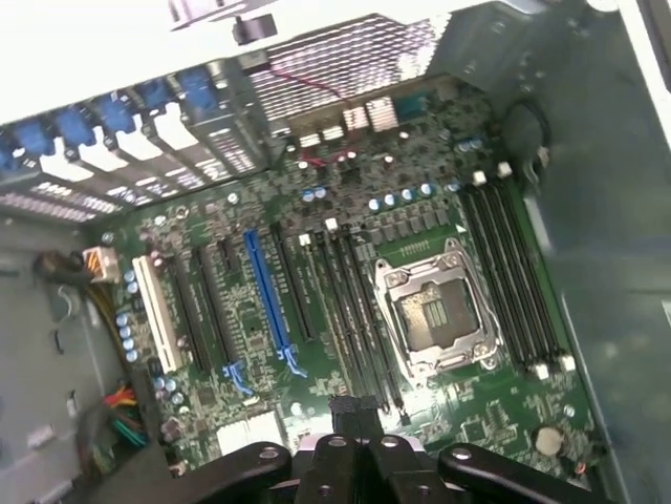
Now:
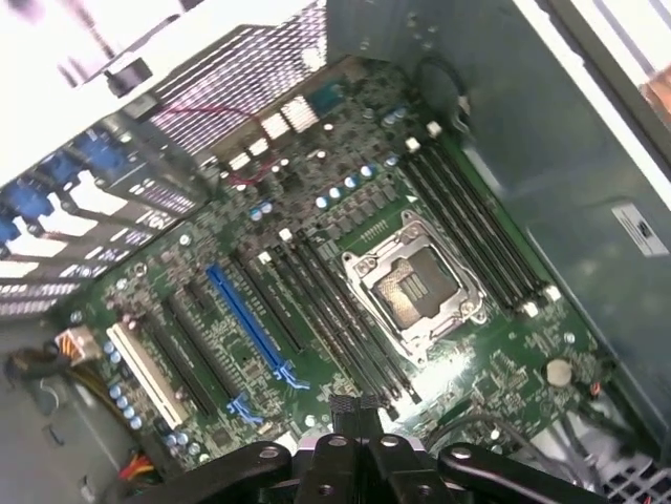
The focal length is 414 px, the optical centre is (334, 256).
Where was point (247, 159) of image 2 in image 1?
[318, 140]
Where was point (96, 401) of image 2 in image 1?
[102, 323]
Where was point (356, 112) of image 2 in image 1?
[433, 130]
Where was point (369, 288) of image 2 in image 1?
[393, 300]
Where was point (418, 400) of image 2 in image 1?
[407, 423]
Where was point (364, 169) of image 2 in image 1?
[424, 186]
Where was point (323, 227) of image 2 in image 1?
[367, 228]
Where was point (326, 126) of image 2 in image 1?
[402, 134]
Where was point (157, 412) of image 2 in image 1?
[155, 352]
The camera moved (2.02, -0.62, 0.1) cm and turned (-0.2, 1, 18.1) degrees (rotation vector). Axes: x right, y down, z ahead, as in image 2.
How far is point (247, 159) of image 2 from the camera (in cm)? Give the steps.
Same point in image 1: (318, 140)
Lens distortion: small
With the camera's turn undone = (318, 140) rotated by (0.2, -1, -18.1) degrees = (275, 150)
Shift in x = 275 - 247 = 28 px
Pixels from centre = 275 - 334 = -59 px
Depth = (focal length * move right - pixels from centre * move ahead) / shift = (414 * 2.02 - (-59) * 0.1) / 28 = (836.28 - (-5.9)) / 28 = 842.18 / 28 = 30.1 cm
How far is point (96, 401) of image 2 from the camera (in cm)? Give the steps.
Same point in image 1: (102, 323)
Lens distortion: small
With the camera's turn undone = (102, 323) rotated by (0.2, -1, -18.1) degrees = (125, 393)
Shift in x = 125 - 96 = 29 px
Pixels from centre = 125 - 334 = -209 px
Depth = (focal length * move right - pixels from centre * move ahead) / shift = (414 * 2.02 - (-209) * 0.1) / 29 = (836.28 - (-20.9)) / 29 = 857.18 / 29 = 29.6 cm
